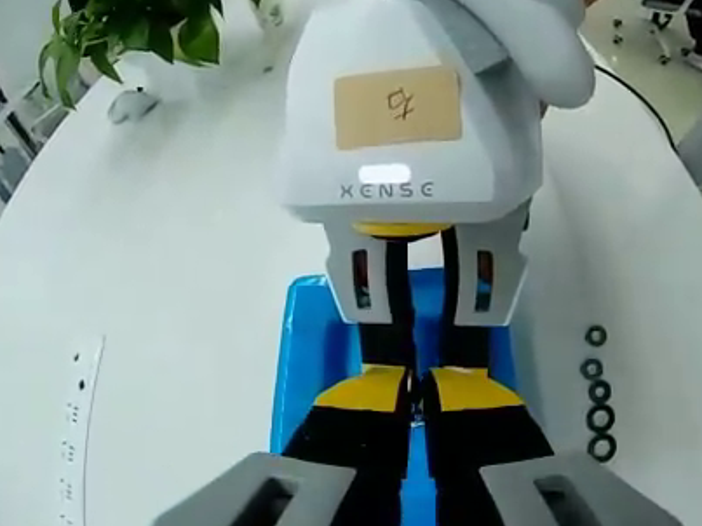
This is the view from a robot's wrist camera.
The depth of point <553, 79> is 0.06 meters.
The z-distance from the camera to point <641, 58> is 1.34 meters.
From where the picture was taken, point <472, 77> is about 0.06 meters away.
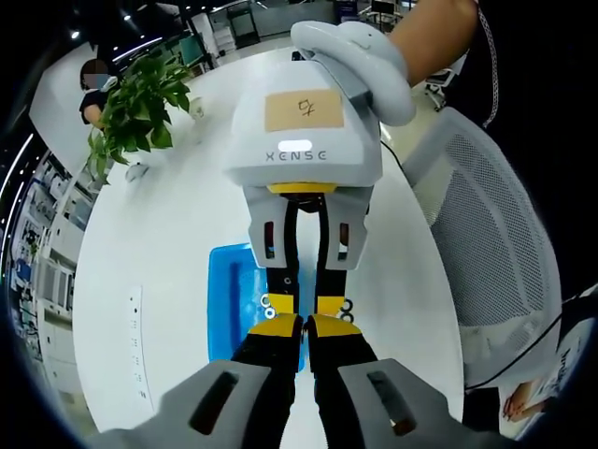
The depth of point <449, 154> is 0.26 meters.
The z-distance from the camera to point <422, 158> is 0.30 meters.
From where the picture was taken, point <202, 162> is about 0.45 meters away.
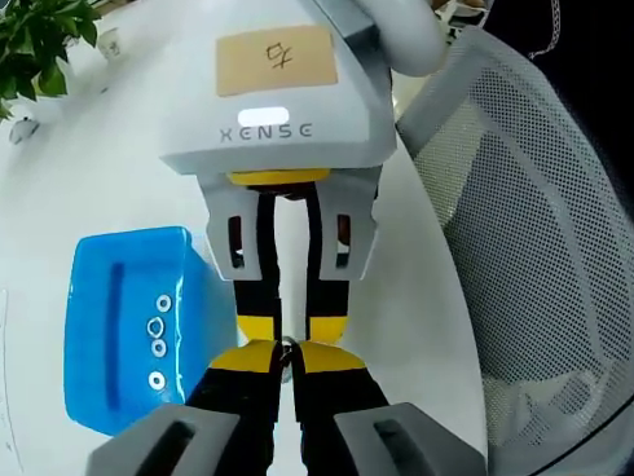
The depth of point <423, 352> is 0.20 meters.
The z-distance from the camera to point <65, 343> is 0.14 meters.
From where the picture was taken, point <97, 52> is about 0.48 meters away.
